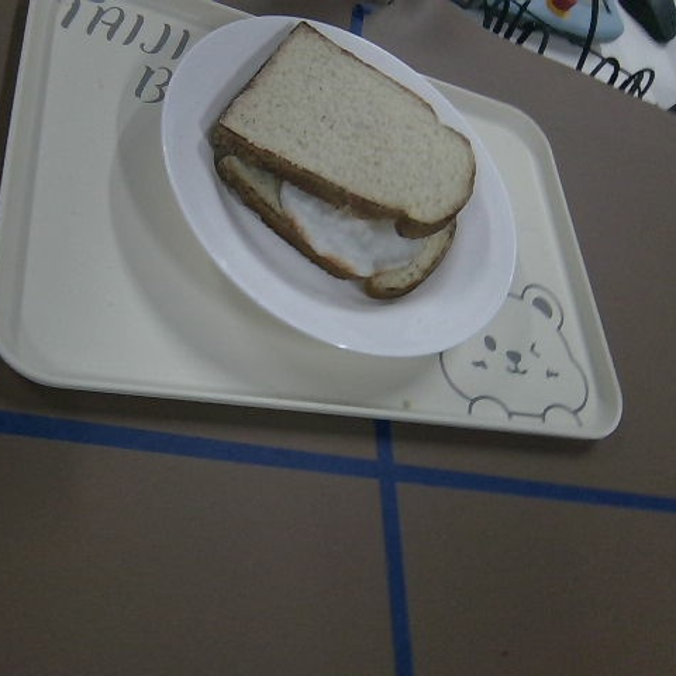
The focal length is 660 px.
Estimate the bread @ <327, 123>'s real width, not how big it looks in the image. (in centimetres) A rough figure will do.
13
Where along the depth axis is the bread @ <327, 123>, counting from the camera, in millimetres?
364
